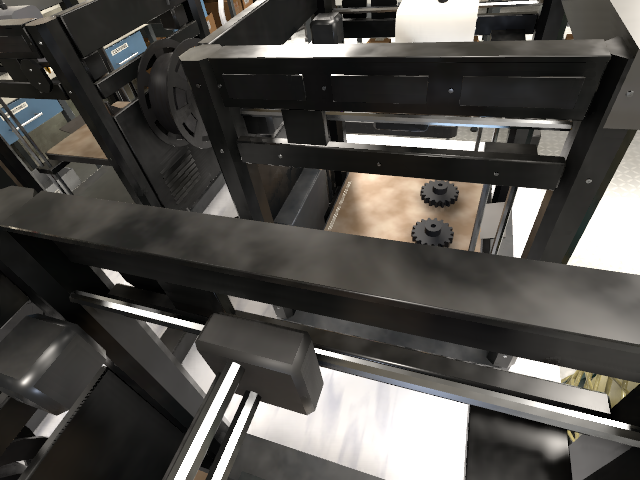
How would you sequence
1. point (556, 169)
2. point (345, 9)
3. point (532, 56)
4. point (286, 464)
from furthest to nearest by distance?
point (345, 9) → point (286, 464) → point (556, 169) → point (532, 56)

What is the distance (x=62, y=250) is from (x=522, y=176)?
0.337 meters

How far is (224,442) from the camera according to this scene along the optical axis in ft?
0.545

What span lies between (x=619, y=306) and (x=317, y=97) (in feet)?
0.866

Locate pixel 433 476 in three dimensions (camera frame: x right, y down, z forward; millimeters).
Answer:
(143, 299, 475)

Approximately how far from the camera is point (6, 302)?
0.217 metres

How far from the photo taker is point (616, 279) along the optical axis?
4.87 inches

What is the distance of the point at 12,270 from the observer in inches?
8.17

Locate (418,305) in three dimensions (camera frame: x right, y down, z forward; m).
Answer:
(0.033, 0.022, 0.127)

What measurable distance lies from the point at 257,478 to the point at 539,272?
461mm

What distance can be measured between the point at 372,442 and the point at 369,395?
0.209 ft

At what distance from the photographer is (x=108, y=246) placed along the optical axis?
0.551 feet

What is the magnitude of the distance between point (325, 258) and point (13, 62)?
2.262 feet

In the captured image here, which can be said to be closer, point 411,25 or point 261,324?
point 261,324

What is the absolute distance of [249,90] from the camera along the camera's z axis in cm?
33.3

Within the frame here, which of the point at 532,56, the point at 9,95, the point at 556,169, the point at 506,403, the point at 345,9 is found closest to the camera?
the point at 506,403

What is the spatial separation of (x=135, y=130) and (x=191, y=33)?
0.851 feet

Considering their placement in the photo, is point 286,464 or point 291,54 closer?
point 291,54

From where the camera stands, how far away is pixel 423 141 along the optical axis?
1.002m

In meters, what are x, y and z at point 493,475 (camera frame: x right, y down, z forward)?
(0.080, 0.109, 0.174)

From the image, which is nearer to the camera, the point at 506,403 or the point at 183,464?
the point at 183,464

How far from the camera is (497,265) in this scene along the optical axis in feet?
0.439

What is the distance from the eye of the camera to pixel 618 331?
0.112 meters
